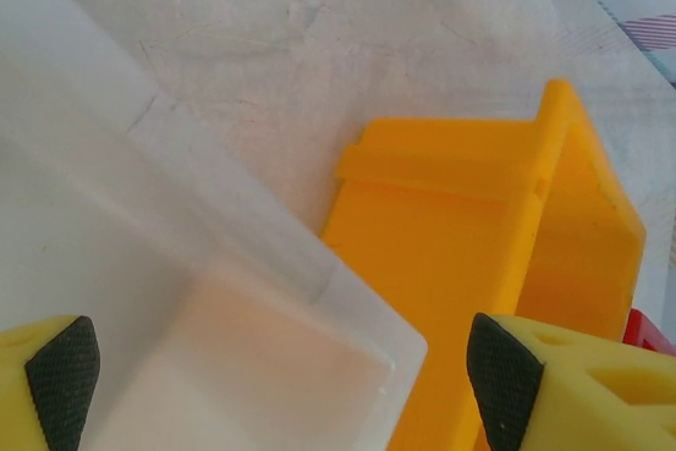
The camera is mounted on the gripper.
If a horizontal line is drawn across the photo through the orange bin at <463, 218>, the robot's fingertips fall below it.
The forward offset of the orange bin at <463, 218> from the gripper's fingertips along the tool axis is 2.0 in.
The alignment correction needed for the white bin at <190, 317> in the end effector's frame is 1.1 in to the left and 1.4 in down.
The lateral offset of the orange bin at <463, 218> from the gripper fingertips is 2.1 in to the right.
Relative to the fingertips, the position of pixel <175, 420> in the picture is lower.
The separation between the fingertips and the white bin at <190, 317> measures 2.5 in.
